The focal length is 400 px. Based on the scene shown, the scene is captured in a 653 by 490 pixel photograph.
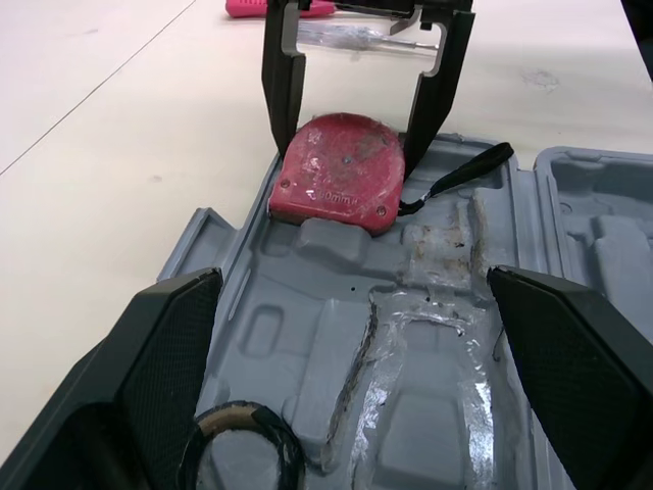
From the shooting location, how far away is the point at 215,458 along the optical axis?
13.1 centimetres

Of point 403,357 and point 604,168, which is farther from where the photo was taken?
point 604,168

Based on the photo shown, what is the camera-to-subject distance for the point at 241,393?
0.476ft

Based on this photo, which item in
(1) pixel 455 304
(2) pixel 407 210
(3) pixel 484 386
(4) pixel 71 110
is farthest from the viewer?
(4) pixel 71 110

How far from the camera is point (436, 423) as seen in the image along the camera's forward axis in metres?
0.133

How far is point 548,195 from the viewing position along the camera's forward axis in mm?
179

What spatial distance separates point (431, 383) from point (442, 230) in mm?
75

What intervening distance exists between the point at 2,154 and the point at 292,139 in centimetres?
23.9

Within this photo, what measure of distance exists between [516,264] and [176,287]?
0.136m

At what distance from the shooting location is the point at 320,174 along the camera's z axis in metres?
0.188

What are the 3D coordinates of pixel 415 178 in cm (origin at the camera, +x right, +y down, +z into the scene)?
(4.8, -3.9, 21.2)

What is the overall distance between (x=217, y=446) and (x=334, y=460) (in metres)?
0.039

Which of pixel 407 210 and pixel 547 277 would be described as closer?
pixel 547 277

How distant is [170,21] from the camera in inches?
16.84

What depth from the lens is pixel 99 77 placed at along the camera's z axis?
1.177 ft

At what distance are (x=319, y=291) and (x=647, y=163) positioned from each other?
16.2cm

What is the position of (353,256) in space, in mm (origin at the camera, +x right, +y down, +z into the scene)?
(12, 3, 172)

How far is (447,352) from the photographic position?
5.85 inches

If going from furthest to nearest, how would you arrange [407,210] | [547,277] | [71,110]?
[71,110] > [407,210] > [547,277]

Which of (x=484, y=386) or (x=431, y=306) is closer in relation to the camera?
(x=484, y=386)

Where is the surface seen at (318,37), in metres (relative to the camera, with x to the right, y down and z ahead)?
(-0.006, -0.190, 0.350)

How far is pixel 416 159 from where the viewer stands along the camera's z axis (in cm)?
19.4

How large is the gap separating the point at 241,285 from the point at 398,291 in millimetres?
67
